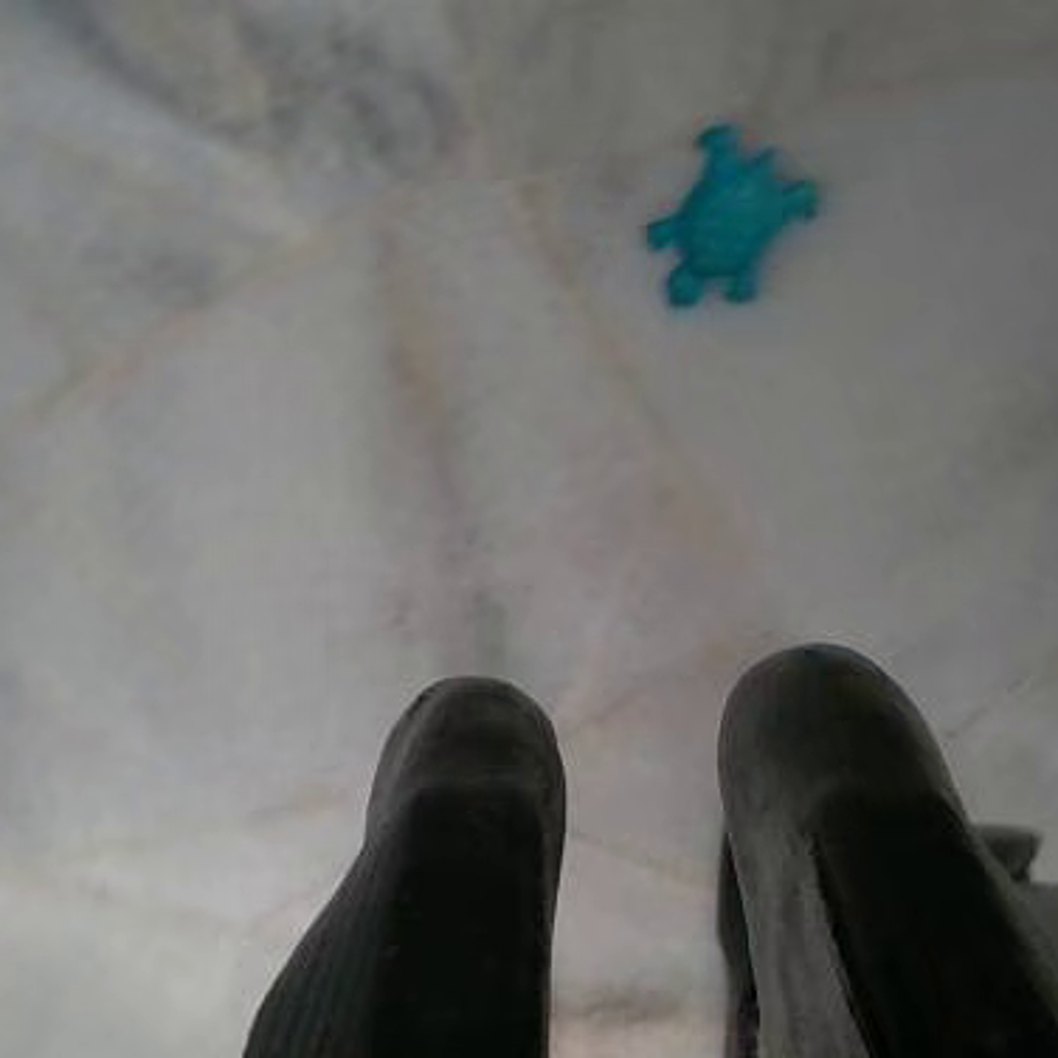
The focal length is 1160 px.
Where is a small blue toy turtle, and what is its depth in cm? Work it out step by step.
Pixel: (735, 209)
Edges: (681, 306), (771, 150)
Size in the image = √((771 - 681)² + (306 - 150)²) = 180 px
Actual size ≈ 9.1 cm
Distance from the camera = focal length · actual size / size in the image = 1160 · 9.1 / 180 = 58.6 cm
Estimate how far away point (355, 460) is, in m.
0.626
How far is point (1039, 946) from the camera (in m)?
0.067
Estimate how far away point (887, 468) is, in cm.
60.2
